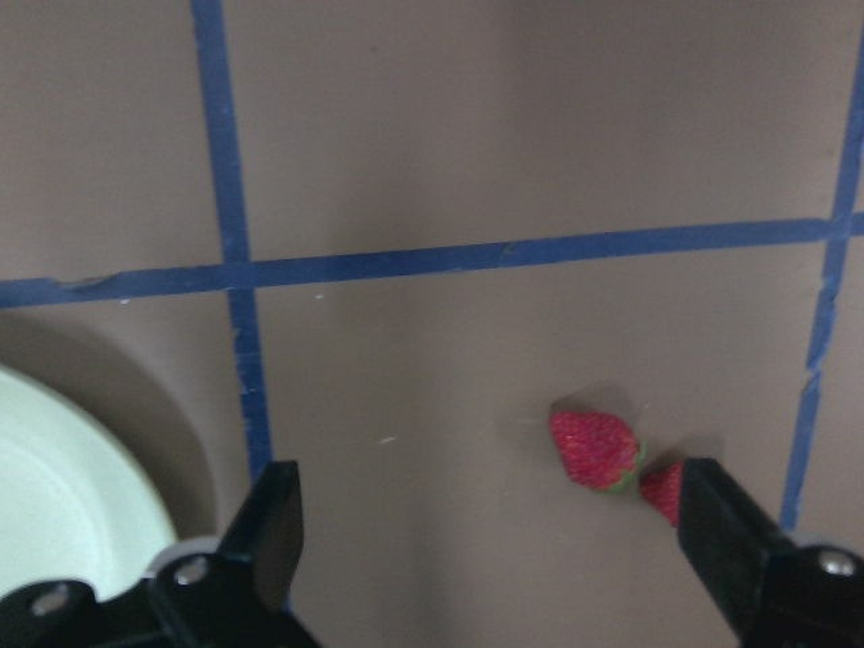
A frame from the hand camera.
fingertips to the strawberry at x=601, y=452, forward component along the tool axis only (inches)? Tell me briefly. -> 3.1 inches or so.
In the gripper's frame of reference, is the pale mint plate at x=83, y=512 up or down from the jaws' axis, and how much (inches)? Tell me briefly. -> Move the gripper 1.9 inches down.
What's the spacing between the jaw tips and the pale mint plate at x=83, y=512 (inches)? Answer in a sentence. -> The fingertips are 6.6 inches from the pale mint plate at x=83, y=512.
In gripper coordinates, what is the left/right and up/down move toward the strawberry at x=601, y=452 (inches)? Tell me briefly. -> It's 1.9 inches right and 1.1 inches down.
